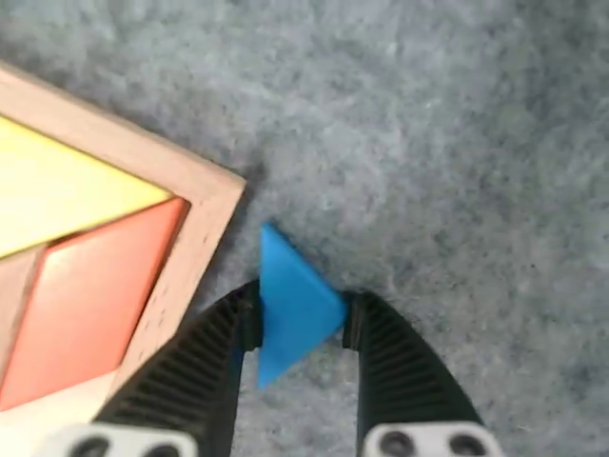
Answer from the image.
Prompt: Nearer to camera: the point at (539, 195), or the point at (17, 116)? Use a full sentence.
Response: Comparing the point at (539, 195) with the point at (17, 116), the nearer to the camera is the point at (17, 116).

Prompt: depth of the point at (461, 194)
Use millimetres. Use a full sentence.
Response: The point at (461, 194) lies at roughly 117 millimetres from the camera.

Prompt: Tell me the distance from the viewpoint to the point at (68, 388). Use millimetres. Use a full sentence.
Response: From the look of it, the point at (68, 388) is 120 millimetres from the camera.

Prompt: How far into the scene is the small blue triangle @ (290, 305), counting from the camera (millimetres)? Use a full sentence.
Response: The range from the camera to the small blue triangle @ (290, 305) is 115 millimetres.

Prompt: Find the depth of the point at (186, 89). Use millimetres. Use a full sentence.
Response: The image puts the point at (186, 89) at a depth of 106 millimetres.

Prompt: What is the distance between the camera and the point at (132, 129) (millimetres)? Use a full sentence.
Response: Relative to the camera, the point at (132, 129) sits at a depth of 102 millimetres.

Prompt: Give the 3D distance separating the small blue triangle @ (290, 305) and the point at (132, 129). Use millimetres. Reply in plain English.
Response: Straight-line distance, the small blue triangle @ (290, 305) to the point at (132, 129): 59 millimetres.

